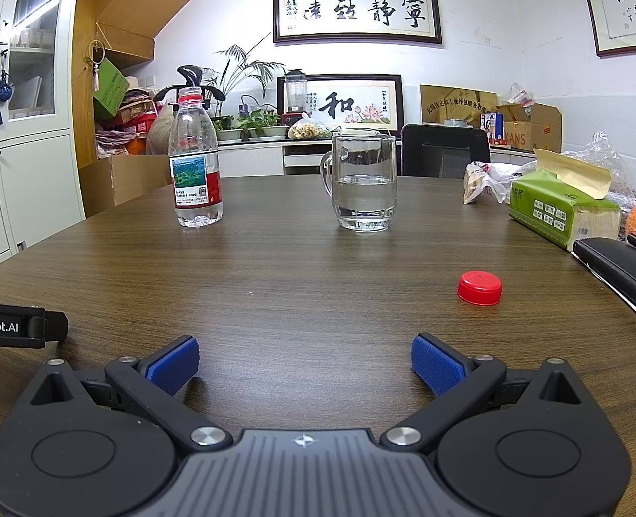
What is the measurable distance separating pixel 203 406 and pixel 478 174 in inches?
19.06

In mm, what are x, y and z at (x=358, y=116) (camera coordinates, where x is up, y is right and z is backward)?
(904, 264, -1969)

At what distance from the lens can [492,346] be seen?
149mm

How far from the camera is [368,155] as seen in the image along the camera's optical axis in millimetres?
298

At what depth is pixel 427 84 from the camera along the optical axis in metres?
1.863

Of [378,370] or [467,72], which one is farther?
[467,72]

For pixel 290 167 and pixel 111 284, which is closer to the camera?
pixel 111 284

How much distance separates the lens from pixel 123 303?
0.196 metres

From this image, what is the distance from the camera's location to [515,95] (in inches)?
59.64

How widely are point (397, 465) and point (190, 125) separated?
36.5 centimetres

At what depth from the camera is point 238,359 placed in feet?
0.487

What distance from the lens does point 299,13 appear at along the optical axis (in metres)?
1.752

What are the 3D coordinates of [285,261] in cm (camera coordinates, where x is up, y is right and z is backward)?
(-0.2, -2.5, -26.1)

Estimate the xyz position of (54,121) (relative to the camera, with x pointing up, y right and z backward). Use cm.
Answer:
(52.0, -97.7, -85.6)

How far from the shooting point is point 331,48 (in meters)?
1.849

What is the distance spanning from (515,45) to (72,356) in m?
2.620

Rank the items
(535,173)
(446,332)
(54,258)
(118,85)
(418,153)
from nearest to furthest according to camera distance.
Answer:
1. (446,332)
2. (54,258)
3. (535,173)
4. (418,153)
5. (118,85)

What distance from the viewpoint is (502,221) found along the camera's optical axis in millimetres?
368

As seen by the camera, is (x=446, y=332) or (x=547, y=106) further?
(x=547, y=106)

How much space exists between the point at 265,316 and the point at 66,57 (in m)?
1.407

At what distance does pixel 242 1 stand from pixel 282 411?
2.522m

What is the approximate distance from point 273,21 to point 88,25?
1.209 m

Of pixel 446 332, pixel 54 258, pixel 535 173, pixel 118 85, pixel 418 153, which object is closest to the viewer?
pixel 446 332
